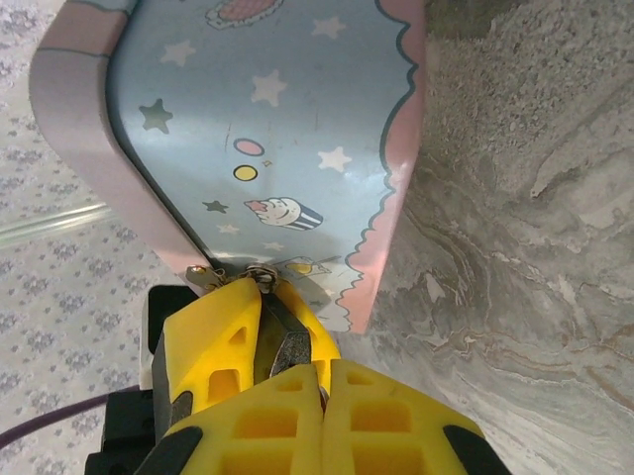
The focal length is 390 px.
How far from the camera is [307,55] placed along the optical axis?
69 mm

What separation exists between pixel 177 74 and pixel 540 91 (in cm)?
10.2

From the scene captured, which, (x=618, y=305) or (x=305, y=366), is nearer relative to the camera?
(x=305, y=366)

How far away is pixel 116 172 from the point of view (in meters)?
0.081

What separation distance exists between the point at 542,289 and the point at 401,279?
14.5 cm

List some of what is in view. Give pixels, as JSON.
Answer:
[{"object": "tin", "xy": [288, 130]}, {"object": "padlock", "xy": [285, 344]}]

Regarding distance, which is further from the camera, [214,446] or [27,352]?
[27,352]

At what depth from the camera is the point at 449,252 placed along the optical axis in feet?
0.649

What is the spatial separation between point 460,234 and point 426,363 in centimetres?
13.5

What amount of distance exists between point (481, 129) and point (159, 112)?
11.8cm

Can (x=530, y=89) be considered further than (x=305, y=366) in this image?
Yes

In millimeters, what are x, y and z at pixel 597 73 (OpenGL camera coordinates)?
(70, 41, -95)

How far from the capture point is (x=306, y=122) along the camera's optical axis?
7.0cm

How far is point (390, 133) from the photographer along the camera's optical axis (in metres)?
0.070

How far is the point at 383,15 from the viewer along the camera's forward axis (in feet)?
0.225

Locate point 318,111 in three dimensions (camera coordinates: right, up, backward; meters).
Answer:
(0.000, 0.023, -0.069)

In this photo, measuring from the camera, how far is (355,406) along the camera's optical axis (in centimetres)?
7.1

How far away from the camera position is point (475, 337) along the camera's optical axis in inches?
7.73
